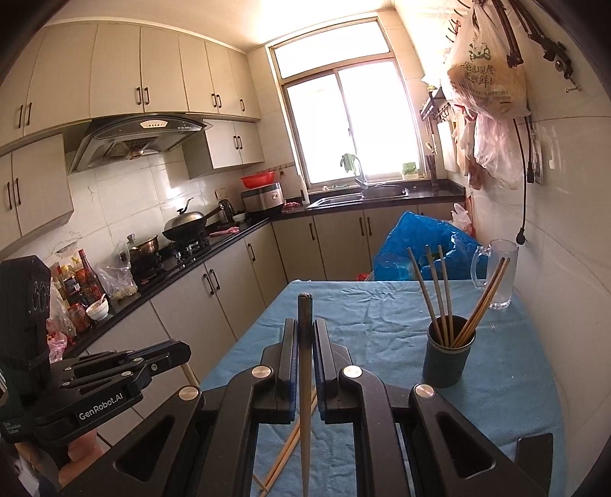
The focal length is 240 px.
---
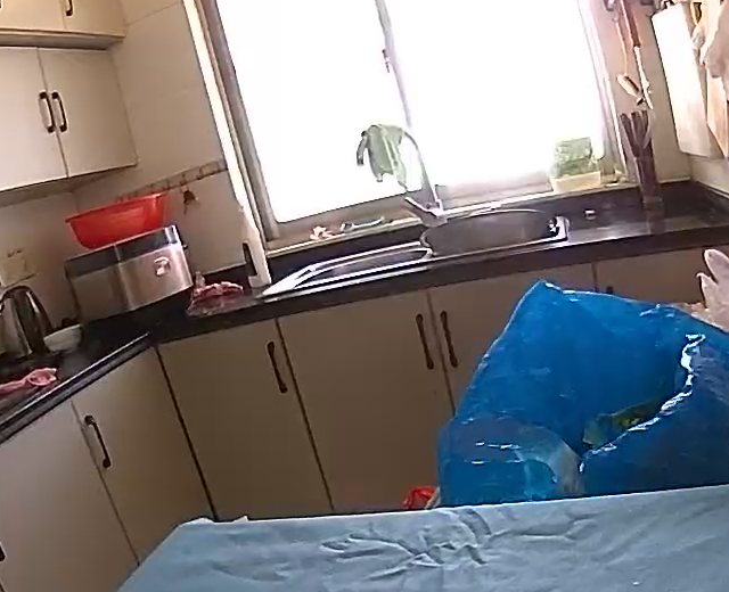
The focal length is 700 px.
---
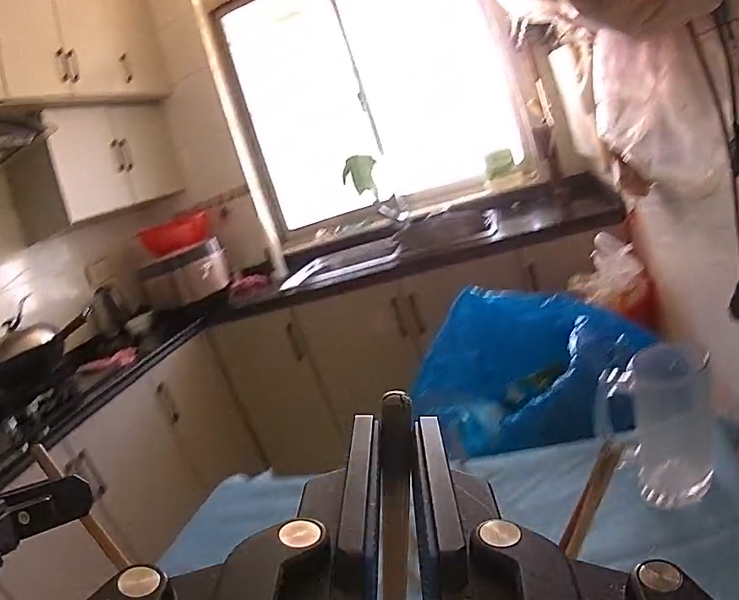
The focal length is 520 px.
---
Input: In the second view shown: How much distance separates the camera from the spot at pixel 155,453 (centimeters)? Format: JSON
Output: {"estimate_cm": 169.3}
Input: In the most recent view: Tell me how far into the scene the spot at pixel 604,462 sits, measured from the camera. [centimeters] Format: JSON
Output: {"estimate_cm": 25.7}
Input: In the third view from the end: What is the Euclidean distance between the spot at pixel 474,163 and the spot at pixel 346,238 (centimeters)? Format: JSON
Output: {"estimate_cm": 103.9}
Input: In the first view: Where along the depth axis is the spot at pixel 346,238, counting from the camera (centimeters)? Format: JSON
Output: {"estimate_cm": 166.0}
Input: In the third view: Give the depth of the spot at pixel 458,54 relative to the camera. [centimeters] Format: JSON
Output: {"estimate_cm": 190.4}
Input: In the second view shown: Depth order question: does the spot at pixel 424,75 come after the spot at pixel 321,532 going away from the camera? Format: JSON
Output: {"estimate": true}
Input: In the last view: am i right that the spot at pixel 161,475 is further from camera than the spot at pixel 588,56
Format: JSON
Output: {"estimate": true}
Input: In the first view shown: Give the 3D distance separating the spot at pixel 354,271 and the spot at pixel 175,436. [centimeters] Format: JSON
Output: {"estimate_cm": 175.9}
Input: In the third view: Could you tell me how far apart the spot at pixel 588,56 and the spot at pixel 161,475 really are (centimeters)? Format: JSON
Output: {"estimate_cm": 155.2}
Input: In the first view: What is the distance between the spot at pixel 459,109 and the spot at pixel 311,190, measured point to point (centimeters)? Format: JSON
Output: {"estimate_cm": 173.4}
